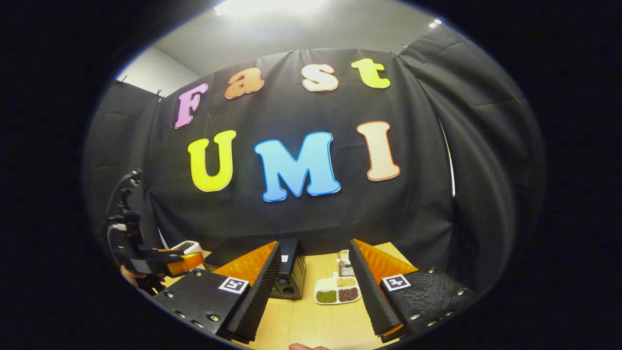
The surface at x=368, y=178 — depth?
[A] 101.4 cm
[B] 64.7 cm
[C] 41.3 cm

B

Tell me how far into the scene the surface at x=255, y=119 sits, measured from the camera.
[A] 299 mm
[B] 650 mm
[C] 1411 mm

B

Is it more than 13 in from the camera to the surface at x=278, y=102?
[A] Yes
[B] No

A

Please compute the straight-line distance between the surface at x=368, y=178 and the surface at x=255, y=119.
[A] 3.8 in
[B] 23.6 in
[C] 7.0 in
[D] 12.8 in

B

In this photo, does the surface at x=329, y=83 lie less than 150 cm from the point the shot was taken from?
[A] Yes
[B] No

A

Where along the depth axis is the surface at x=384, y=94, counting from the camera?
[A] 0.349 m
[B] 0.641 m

B

